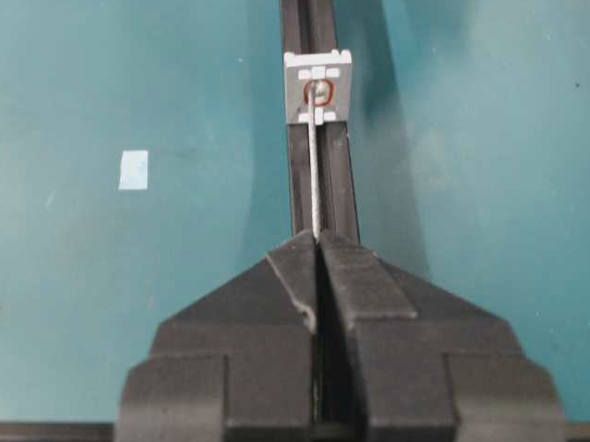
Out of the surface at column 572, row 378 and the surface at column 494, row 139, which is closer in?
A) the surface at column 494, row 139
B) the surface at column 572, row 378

B

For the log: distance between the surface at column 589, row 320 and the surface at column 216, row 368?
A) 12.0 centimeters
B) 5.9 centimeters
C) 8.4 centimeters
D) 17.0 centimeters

D

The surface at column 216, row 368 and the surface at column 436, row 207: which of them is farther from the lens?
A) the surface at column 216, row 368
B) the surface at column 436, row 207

B

